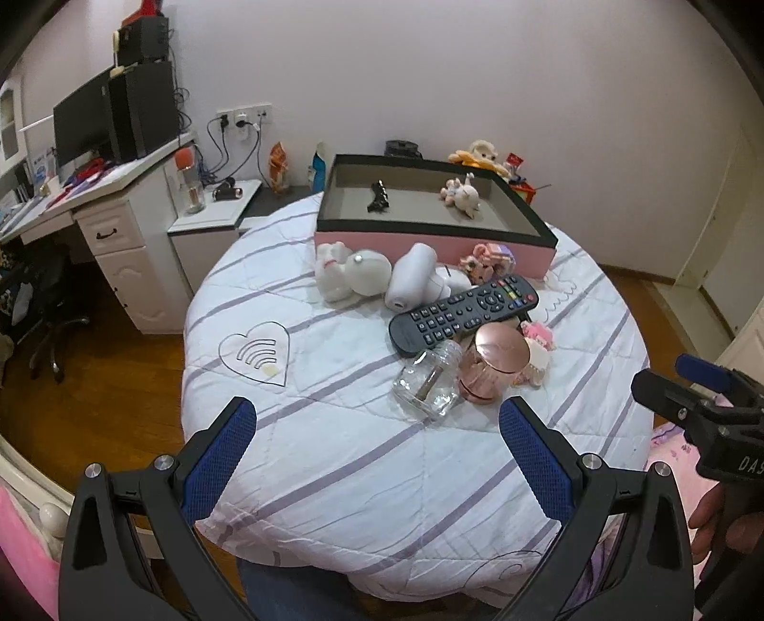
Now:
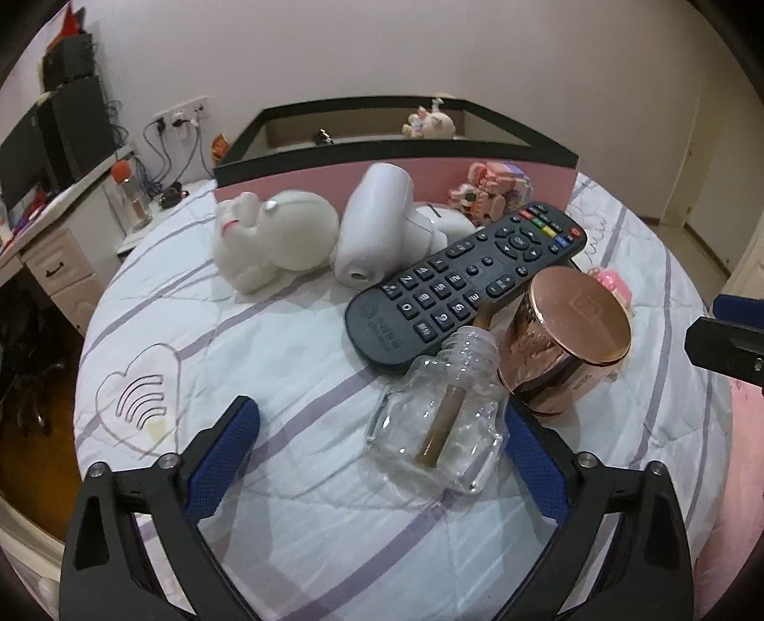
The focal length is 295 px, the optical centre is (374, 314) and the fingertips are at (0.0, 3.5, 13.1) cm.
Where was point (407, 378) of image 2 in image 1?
[415, 360]
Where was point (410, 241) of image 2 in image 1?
[429, 291]
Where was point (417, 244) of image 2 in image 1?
[433, 293]
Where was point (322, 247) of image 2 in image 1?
[381, 286]
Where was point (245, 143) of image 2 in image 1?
[328, 191]
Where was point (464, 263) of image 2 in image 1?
[456, 307]
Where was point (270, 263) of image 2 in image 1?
[350, 289]
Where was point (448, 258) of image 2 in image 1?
[448, 303]
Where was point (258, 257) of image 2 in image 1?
[343, 284]
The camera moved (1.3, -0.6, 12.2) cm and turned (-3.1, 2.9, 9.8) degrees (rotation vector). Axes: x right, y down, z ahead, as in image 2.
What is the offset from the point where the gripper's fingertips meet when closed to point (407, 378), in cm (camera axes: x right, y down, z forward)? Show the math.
In image 1: (415, 360)
Lens distortion: small
Without the rotation = (415, 360) rotated by (3.1, -2.9, -9.8) degrees = (406, 337)
Disparity in y = 337 − 378 = -41 px
Pixels from centre = 337 − 314 = 23 px
Depth = (focal length × move down − pixels from centre × move ahead) / disparity = (295 × (-0.6) − 23 × 12.2) / (-41) = (-177 − 280.6) / (-41) = -457.6 / (-41) = 11.2 cm
Right of the camera = (x − centre x) × depth / focal length = (407 − 374) × 11.2 / 295 = 1.3 cm
Down from the camera = (y − centre y) × depth / focal length = (378 − 314) × 11.2 / 295 = 2.4 cm
Offset = (right, down, depth) − fingertips = (1.3, 2.4, 11.2) − (0.0, 3.5, 13.1) = (1.3, -1.1, -1.9) cm
If I closed now, would that point be between the fingertips? maybe
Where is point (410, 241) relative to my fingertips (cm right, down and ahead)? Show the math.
In image 1: (429, 291)
Lens distortion: too large to triangulate
Depth ≈ 13.9 cm
Right of the camera = (x − centre x) × depth / focal length = (410 − 374) × 13.9 / 295 = 1.7 cm
Down from the camera = (y − centre y) × depth / focal length = (241 − 314) × 13.9 / 295 = -3.4 cm
Offset = (right, down, depth) − fingertips = (1.7, -3.4, 13.9) − (0.0, 3.5, 13.1) = (1.7, -6.9, 0.8) cm
If I closed now, would that point be between the fingertips? no
